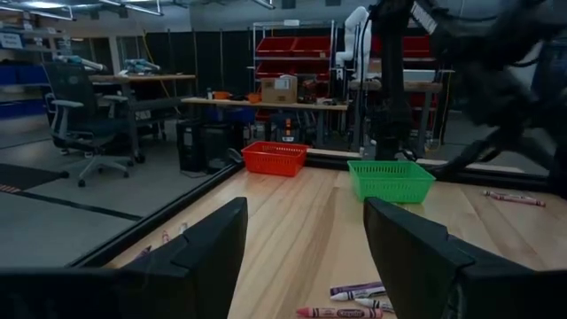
(1) What's the length of the vector from the point at (143, 67) to the point at (322, 305)? Measure in metres. Return JSON.
Solution: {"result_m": 3.88}
(2) how far apart the point at (330, 235) and the point at (200, 41)
Measure in metres. Return JSON.
Solution: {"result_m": 3.84}
(3) I'd like the distance from the camera to the point at (200, 41). Measure in metres. Return JSON.
Solution: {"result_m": 3.71}
(4) Please tell me the depth of the point at (105, 173) as seen from the camera. Measure in metres. Return JSON.
Solution: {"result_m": 2.90}
(5) farther from camera: the point at (293, 55) or the point at (322, 305)? Return JSON.
Solution: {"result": "point at (293, 55)"}
(6) I want the one farther from the camera, the point at (330, 235) or the point at (143, 67). Return JSON.
Solution: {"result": "point at (143, 67)"}
(7) Need depth of the point at (112, 228) from the camera. Measure in metres. Return JSON.
Solution: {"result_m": 1.92}
